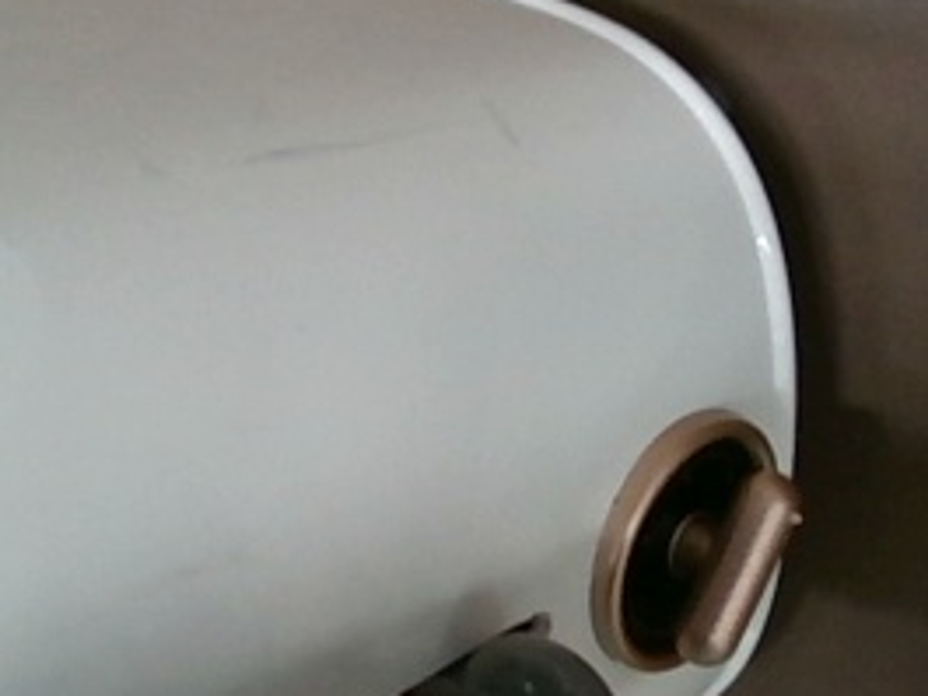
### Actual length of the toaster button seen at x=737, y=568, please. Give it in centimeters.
3.9 centimeters.

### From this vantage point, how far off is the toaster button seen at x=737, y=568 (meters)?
Maybe 0.194 meters.

